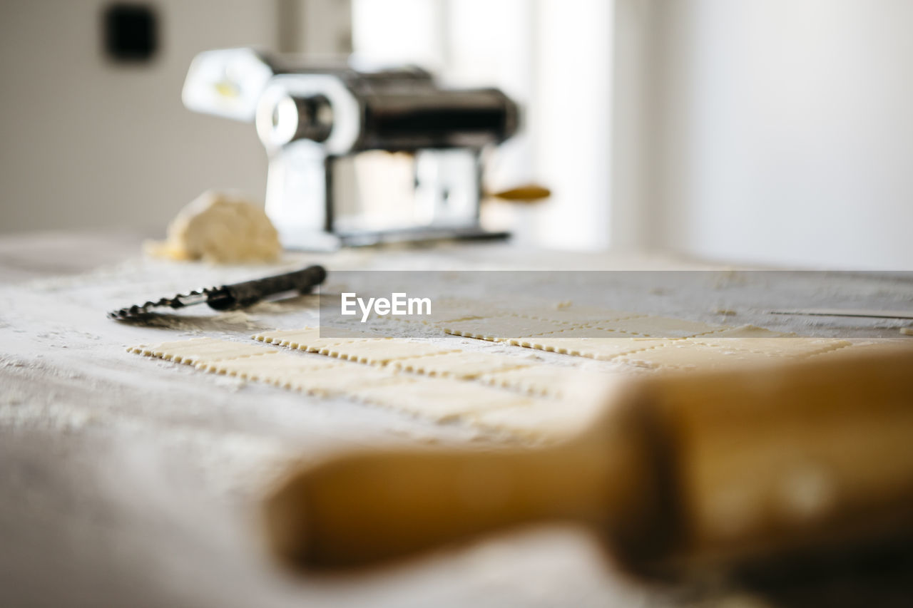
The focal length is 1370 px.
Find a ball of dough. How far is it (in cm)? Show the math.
Location: (220, 232)
Opposite edges: (147, 243), (274, 230)
Size in the image = sqrt((274 - 147)^2 + (243 - 230)^2) = 128 px
Physical size ≈ 9.2 cm
Distance from the camera = focal length * physical size / size in the image = 1370 * 9.2 / 128 = 98.5 cm
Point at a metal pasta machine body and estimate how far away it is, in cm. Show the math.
Location: (358, 147)
Opposite edges: (182, 95), (481, 182)
Size in the image = sqrt((481 - 182)^2 + (182 - 95)^2) = 311 px
Physical size ≈ 25.1 cm
Distance from the camera = focal length * physical size / size in the image = 1370 * 25.1 / 311 = 110.6 cm
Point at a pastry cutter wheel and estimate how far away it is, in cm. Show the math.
Location: (232, 293)
Opposite edges: (108, 315), (325, 276)
Size in the image = sqrt((325 - 108)^2 + (315 - 276)^2) = 220 px
Physical size ≈ 12.2 cm
Distance from the camera = focal length * physical size / size in the image = 1370 * 12.2 / 220 = 76.0 cm
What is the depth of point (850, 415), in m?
0.451
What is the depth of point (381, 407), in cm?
55.6
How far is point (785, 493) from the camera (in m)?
0.441
